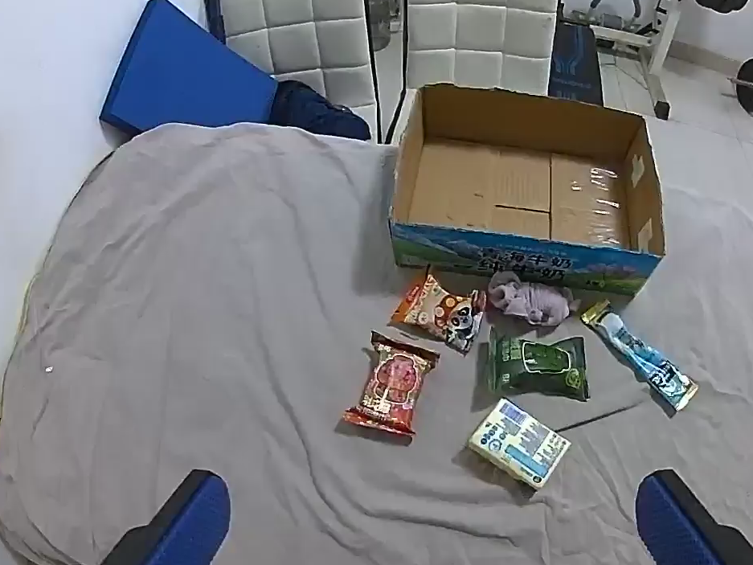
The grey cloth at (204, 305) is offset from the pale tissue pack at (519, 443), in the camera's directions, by 15.2 inches left, 5.8 inches up and 4.2 inches forward.
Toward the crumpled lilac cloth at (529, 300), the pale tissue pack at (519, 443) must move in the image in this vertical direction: up.
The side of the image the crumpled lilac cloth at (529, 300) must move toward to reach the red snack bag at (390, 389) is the left.
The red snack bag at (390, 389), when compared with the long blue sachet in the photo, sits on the left.
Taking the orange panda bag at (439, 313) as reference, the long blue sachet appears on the right side in the photo.
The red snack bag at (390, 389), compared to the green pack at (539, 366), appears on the left side in the image.
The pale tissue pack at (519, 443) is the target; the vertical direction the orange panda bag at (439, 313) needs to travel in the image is down.
